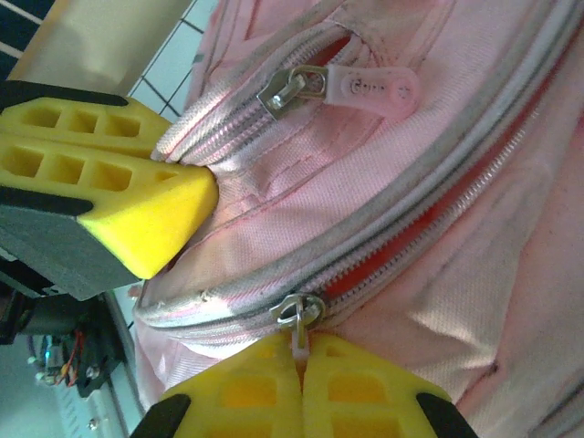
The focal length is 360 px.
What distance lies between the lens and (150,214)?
0.339 ft

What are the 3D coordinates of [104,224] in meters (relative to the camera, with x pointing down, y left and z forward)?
(0.000, 0.050, 0.095)

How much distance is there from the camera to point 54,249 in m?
0.102

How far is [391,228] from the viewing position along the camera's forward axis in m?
0.089

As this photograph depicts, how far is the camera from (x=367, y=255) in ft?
0.293

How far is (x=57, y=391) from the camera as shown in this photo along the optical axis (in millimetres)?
416

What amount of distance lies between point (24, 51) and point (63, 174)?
1.834 feet

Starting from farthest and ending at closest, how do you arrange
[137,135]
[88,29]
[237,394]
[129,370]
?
[88,29] → [129,370] → [137,135] → [237,394]

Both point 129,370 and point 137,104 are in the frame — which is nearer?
point 137,104

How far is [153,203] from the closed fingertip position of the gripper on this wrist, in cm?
5.8

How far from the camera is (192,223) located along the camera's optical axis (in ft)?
0.379

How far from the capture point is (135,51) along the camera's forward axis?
0.580 m

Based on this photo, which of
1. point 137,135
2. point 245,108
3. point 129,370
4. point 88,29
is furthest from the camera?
point 88,29

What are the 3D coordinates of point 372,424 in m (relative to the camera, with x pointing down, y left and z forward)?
(0.033, -0.013, 0.058)

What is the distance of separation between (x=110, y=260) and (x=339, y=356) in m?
0.073

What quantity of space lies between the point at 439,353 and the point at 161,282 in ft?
0.293

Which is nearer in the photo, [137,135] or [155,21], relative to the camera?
[137,135]

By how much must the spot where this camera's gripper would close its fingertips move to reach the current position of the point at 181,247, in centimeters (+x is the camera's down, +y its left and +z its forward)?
(-2.6, 3.8, 2.4)

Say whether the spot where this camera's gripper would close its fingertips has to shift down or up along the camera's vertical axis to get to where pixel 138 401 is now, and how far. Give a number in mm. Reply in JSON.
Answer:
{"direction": "down", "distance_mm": 133}

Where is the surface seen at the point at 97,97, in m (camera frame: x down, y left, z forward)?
(-0.043, 0.066, 0.121)

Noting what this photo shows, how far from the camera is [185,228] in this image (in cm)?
11.4

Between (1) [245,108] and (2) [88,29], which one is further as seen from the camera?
(2) [88,29]

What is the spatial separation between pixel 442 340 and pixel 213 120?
0.085 metres

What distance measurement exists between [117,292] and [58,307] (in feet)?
0.196

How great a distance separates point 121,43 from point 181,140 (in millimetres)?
577

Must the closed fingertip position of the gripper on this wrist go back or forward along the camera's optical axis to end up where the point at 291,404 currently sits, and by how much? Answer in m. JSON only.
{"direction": "back", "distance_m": 0.033}

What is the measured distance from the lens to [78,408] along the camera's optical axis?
38.5 centimetres
